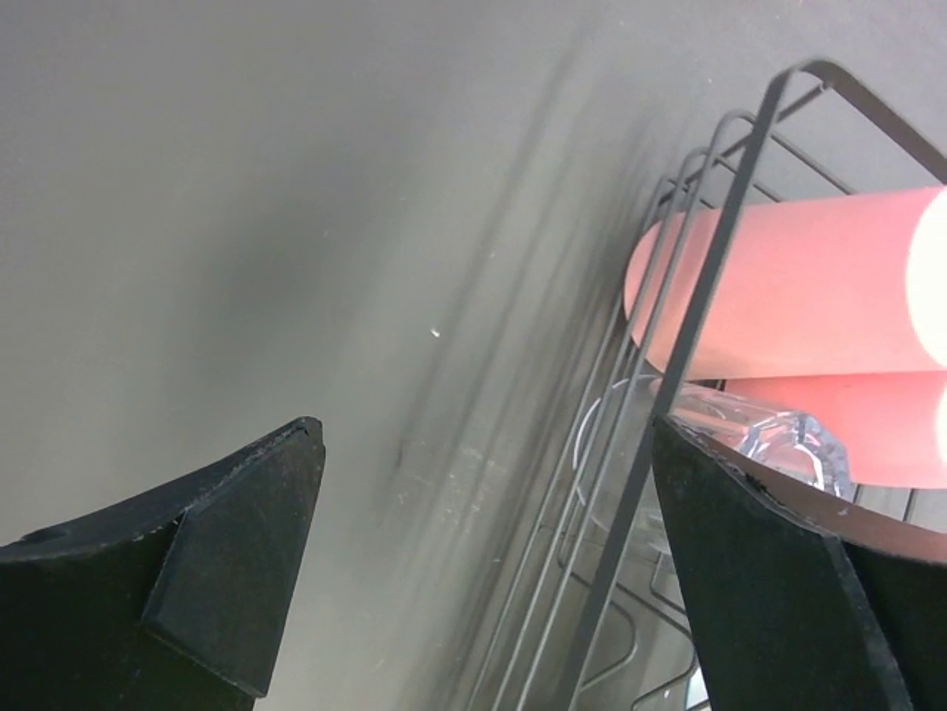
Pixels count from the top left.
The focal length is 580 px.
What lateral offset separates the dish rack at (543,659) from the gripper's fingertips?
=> 32 mm right
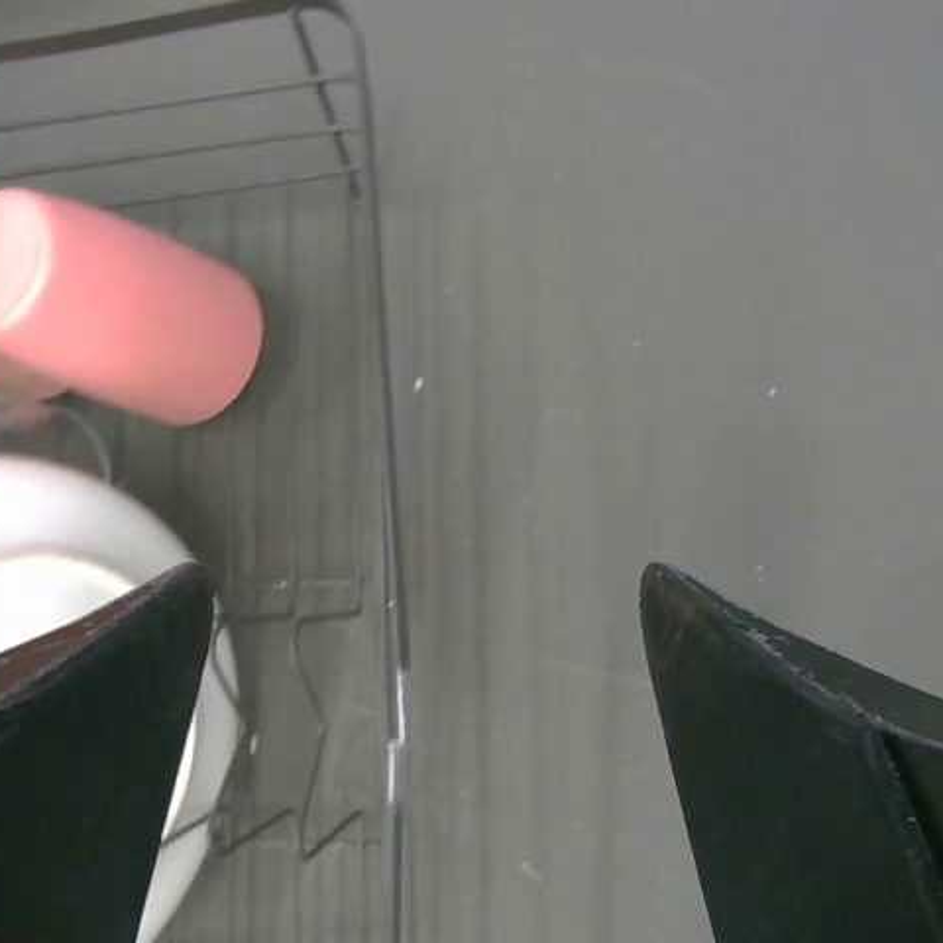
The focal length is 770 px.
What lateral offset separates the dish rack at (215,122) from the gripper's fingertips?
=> 119 mm left
